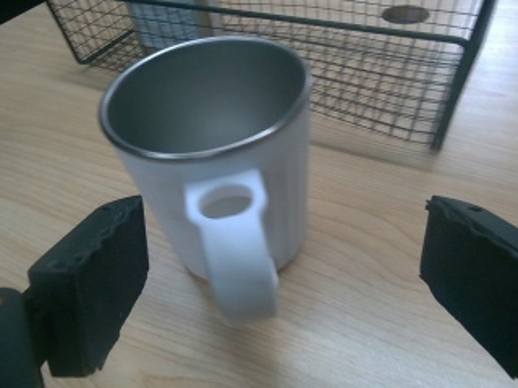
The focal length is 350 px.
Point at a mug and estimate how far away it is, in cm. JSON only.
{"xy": [224, 152], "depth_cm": 11.3}
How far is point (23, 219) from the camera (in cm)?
24.8
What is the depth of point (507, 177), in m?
0.219
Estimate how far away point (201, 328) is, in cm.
18.0
